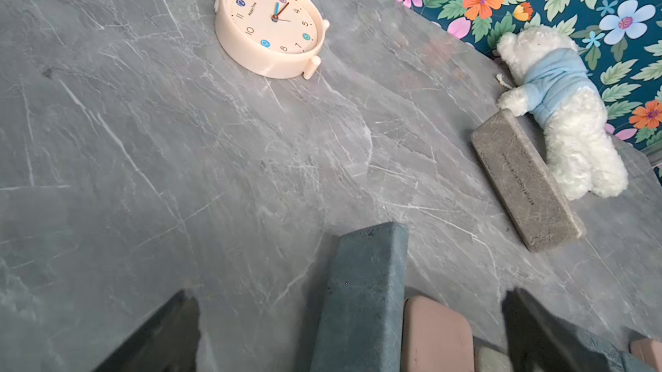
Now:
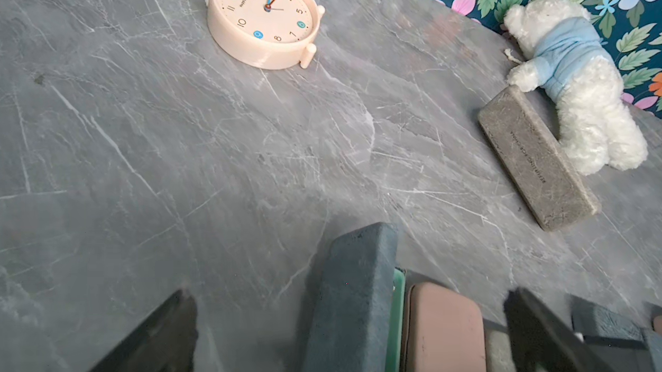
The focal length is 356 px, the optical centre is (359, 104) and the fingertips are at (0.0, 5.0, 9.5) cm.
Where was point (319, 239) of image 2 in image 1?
[317, 247]
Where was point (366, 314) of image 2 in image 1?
[382, 309]
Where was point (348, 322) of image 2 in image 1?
[362, 317]
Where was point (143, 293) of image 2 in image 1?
[142, 293]
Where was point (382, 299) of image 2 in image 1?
[397, 296]
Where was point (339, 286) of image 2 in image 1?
[350, 282]
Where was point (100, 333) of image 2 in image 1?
[97, 332]
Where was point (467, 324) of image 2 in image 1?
[458, 337]
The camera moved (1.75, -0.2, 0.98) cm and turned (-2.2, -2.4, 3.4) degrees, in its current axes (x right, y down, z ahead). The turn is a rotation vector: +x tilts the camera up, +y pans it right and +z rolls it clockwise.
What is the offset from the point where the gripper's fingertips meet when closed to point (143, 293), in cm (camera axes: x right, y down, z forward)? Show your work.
Same point in image 1: (142, 293)
Lens distortion: small
Corrected for the turn = (142, 293) rotated by (2.2, 2.4, -3.4) degrees = (176, 283)
Disparity in x = 176 - 143 = 33 px
Pixels from centre = 176 - 359 = -183 px
Depth = (focal length · move right - pixels from centre · move ahead) / disparity = (356 · 1.75 - (-183) · 0.98) / 33 = (623 - (-179.34)) / 33 = 802.34 / 33 = 24.3 cm
Right of the camera ≈ -14.8 cm
Down from the camera ≈ 12.1 cm
Offset = (right, down, depth) - fingertips = (-14.8, 12.1, 24.3) - (0.0, 5.0, 9.5) = (-14.8, 7.1, 14.8) cm
Is that point where the fingertips would close? no
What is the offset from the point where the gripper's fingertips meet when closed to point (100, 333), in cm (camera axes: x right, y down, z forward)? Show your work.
Same point in image 1: (97, 332)
Lens distortion: small
Corrected for the turn = (97, 332) rotated by (2.2, 2.4, -3.4) degrees = (138, 321)
Disparity in x = 138 - 100 = 38 px
Pixels from centre = 138 - 359 = -221 px
Depth = (focal length · move right - pixels from centre · move ahead) / disparity = (356 · 1.75 - (-221) · 0.98) / 38 = (623 - (-216.58)) / 38 = 839.58 / 38 = 22.1 cm
Right of the camera ≈ -16.1 cm
Down from the camera ≈ 13.3 cm
Offset = (right, down, depth) - fingertips = (-16.1, 13.3, 22.1) - (0.0, 5.0, 9.5) = (-16.1, 8.3, 12.6) cm
Is that point where the fingertips would close? no
